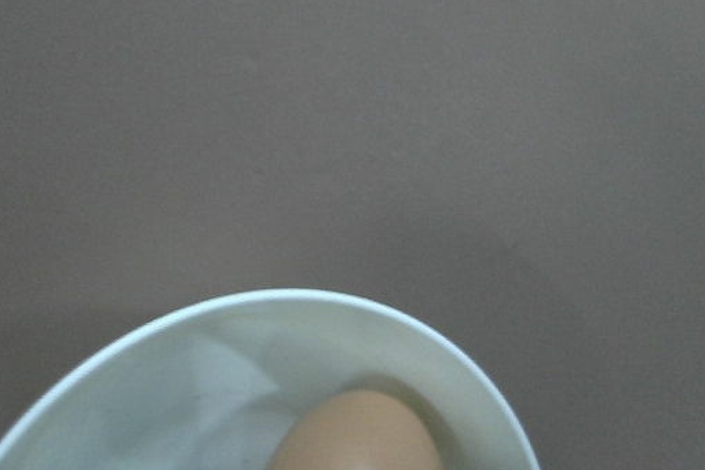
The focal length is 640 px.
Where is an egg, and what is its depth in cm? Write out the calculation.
Position in the image: (361, 447)
Endpoints: (278, 445), (434, 445)
Size in pixels = 434 - 278 = 156 px
True size ≈ 3.5 cm
Depth = focal length * true size / size in pixels = 640 * 3.5 / 156 = 14.4 cm
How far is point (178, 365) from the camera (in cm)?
15.6
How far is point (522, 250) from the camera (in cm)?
19.4
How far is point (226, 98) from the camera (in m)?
0.168
